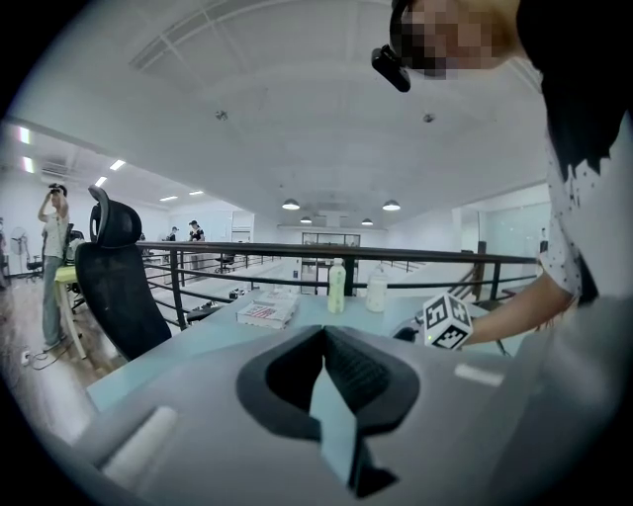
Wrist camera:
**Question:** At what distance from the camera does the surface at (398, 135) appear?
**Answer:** 103 inches.

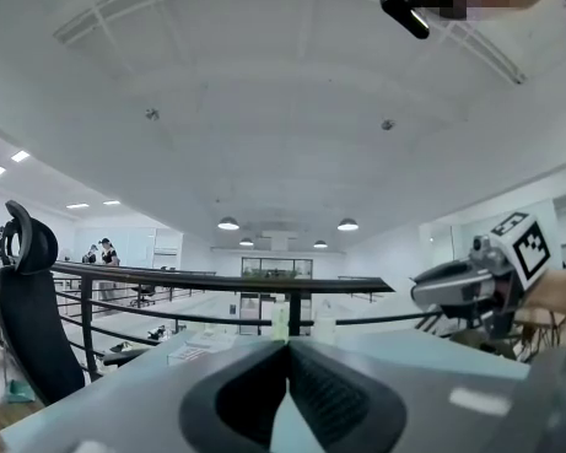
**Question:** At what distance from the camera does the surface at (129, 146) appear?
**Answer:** 104 inches.

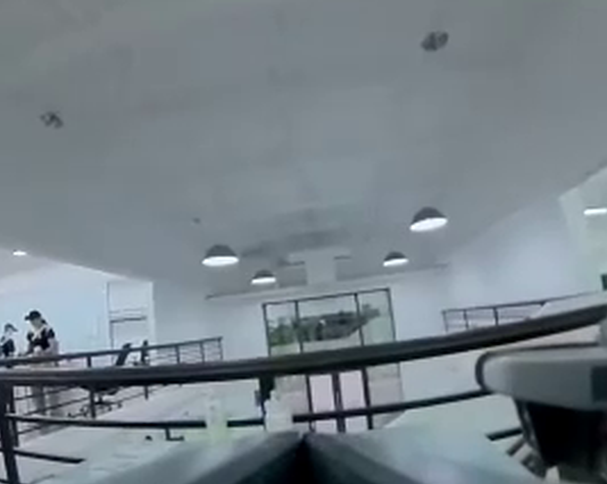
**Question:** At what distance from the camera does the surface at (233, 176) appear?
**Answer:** 193 inches.

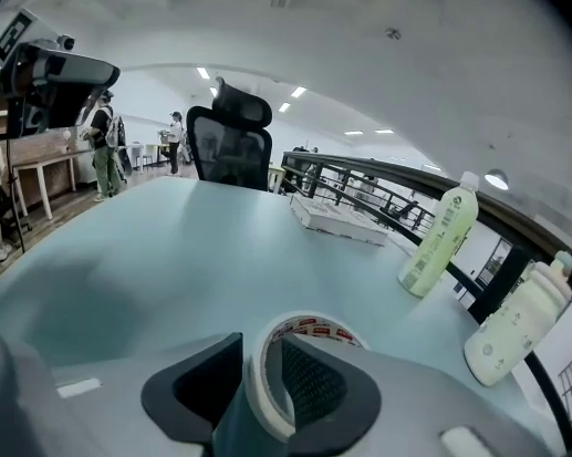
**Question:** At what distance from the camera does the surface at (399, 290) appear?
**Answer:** 10 inches.

